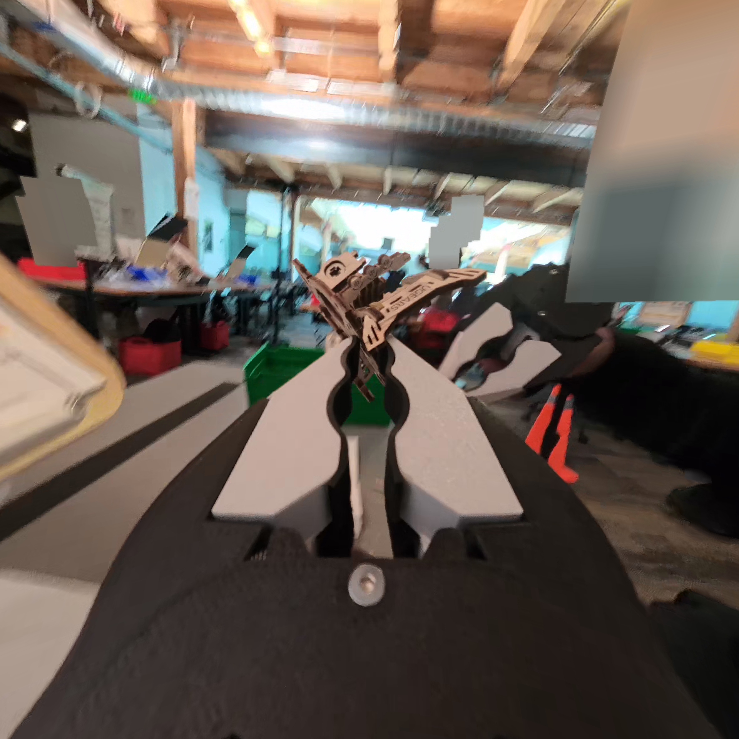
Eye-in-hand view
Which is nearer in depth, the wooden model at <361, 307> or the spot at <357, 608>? the spot at <357, 608>
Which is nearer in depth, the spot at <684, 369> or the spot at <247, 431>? the spot at <247, 431>
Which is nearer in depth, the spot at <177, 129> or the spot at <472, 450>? the spot at <472, 450>
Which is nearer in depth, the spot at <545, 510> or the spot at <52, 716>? the spot at <52, 716>
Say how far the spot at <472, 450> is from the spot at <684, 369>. roughly 0.390 metres
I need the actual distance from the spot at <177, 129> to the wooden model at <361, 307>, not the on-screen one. roughly 5.242 metres
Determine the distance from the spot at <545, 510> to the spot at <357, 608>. roughly 0.042 metres
